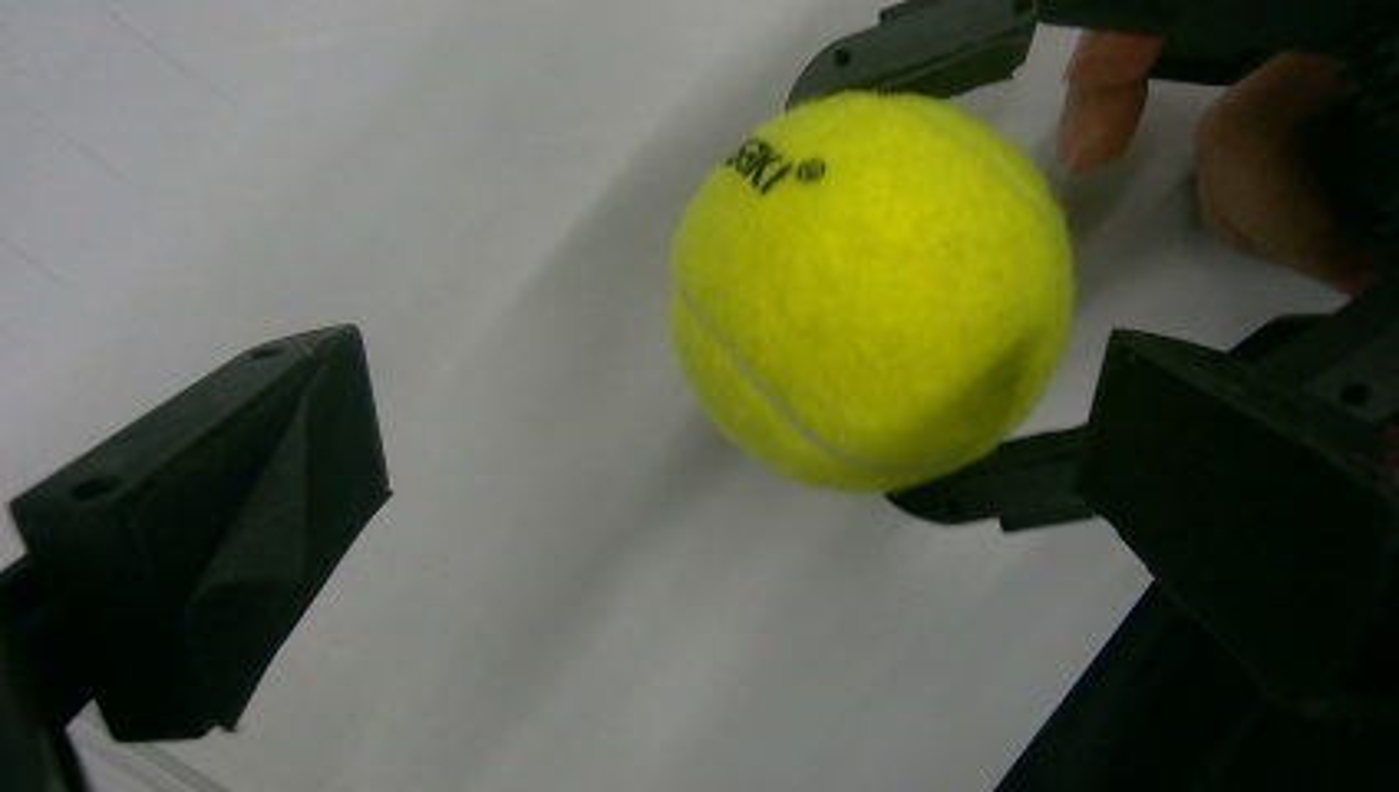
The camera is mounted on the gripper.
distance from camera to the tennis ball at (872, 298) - 0.094 m
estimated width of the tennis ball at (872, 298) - 0.055 m
